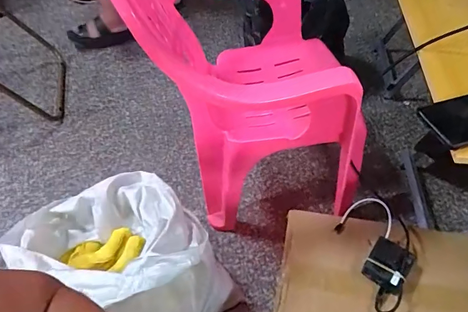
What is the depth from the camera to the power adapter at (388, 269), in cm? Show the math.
Opposite edges: (399, 244), (378, 285)
Real size parallel to the image plane ≈ 8.5 cm
Size in pixels = √((399 − 378)² + (285 − 244)²) = 46 px
Focal length ≈ 380 px
Depth = focal length × real size ÷ size in pixels = 380 × 8.5 ÷ 46 = 70.2 cm
